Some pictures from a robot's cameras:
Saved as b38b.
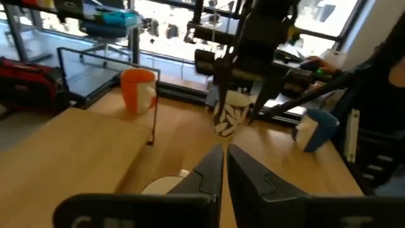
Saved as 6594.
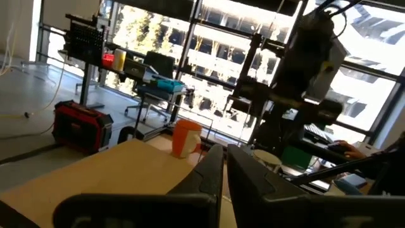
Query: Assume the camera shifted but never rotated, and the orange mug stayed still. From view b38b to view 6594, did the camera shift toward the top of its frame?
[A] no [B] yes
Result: B
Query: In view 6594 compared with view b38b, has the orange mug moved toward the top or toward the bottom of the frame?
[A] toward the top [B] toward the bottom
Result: B
